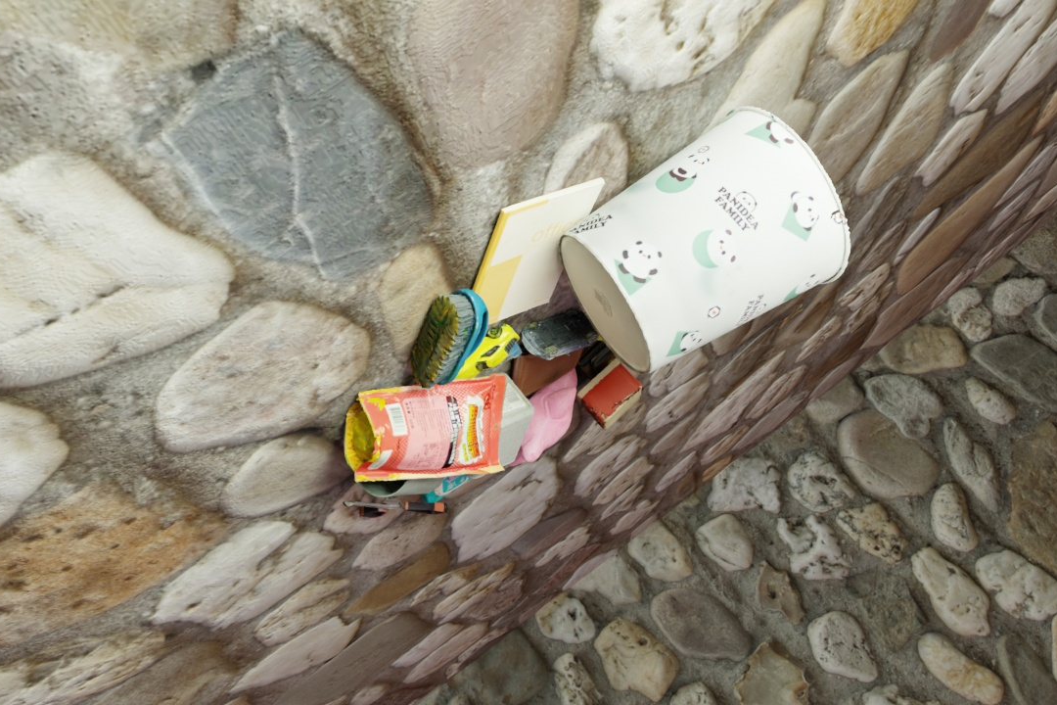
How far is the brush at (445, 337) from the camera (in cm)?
101.2
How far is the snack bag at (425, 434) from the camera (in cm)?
109.6
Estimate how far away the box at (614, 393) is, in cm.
140.0
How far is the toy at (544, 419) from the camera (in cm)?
135.5
